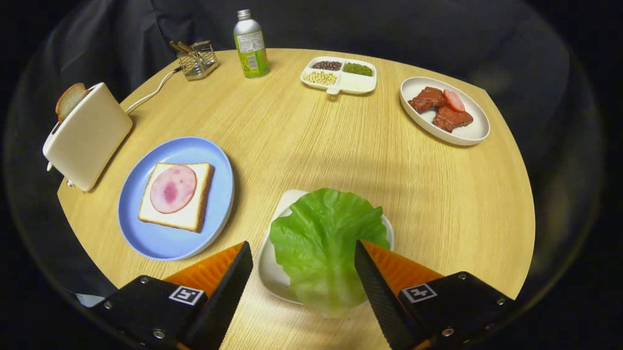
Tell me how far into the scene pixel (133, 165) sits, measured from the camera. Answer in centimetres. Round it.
About 29 centimetres from the camera.
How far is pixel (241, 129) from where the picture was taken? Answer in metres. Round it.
Its depth is about 0.33 metres.
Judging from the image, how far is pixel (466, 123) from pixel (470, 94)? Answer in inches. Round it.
Looks like 9 inches.
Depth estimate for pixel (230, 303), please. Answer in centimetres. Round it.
I'd estimate 9 centimetres.
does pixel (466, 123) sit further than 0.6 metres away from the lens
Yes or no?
no
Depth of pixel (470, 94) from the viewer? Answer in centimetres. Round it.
I'd estimate 40 centimetres.
